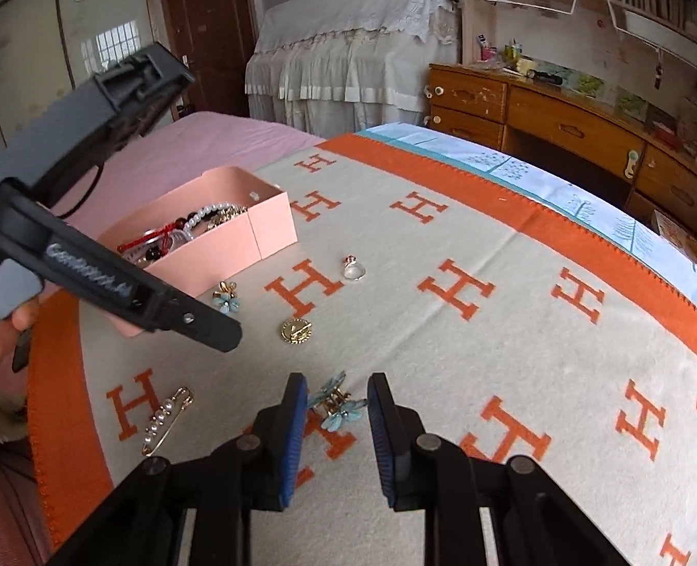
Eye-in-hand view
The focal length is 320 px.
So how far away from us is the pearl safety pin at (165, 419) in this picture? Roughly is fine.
~6 in

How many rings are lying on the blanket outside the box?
There is one ring on the blanket.

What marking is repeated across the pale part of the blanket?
Orange letter H shapes

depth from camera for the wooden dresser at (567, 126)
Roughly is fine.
~28 in

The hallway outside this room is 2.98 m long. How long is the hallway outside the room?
The hallway is 2.98 m long.

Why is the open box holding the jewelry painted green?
It's pink, not green.

